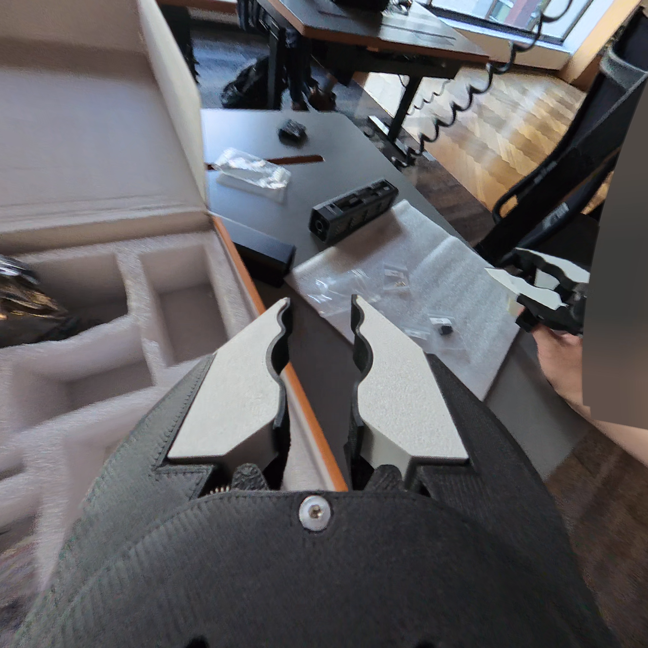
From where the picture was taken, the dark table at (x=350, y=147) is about five hundred sixty-eight millimetres away.
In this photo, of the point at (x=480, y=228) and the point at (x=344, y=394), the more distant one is the point at (x=480, y=228).
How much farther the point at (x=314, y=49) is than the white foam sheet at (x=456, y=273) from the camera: seven hundred sixty-nine millimetres.
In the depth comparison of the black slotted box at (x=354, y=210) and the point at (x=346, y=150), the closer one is the black slotted box at (x=354, y=210).
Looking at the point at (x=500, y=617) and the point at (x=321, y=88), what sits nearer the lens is the point at (x=500, y=617).
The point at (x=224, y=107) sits one thousand six hundred fifty-four millimetres from the camera.
